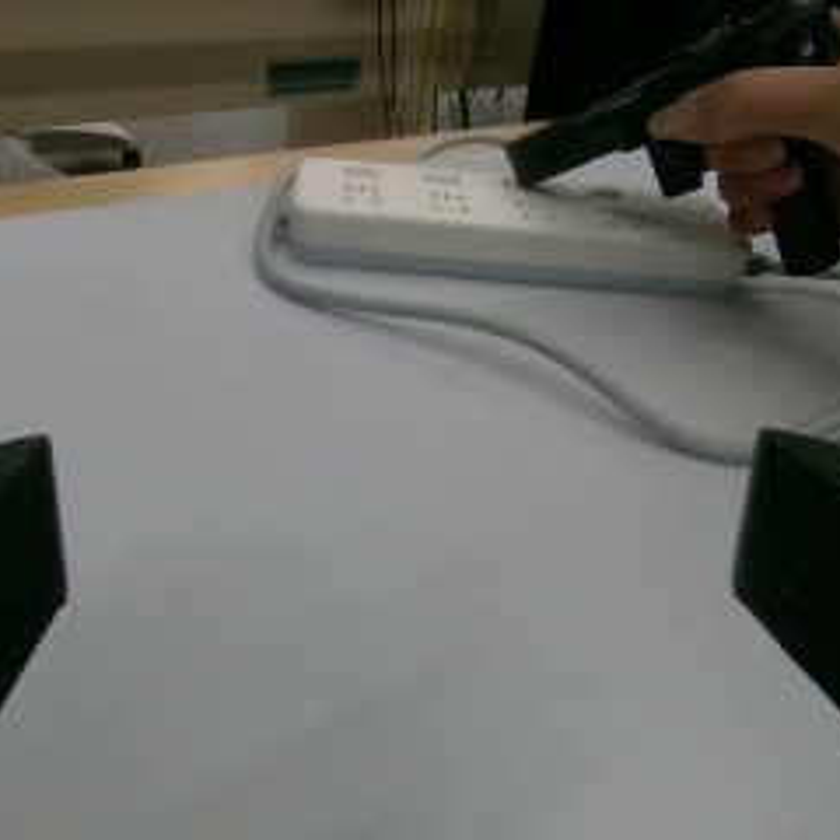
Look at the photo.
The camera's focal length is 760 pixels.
Input: How long is the power strip from one end to the other, in millimeters?
Output: 216 millimetres
